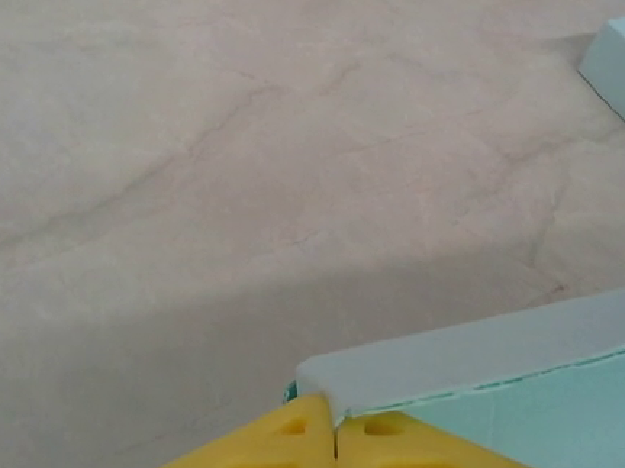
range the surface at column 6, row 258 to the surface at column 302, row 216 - 127 mm
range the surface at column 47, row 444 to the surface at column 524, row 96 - 312 mm
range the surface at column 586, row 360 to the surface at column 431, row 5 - 340 mm
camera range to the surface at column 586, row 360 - 112 mm
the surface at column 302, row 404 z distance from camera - 87 mm
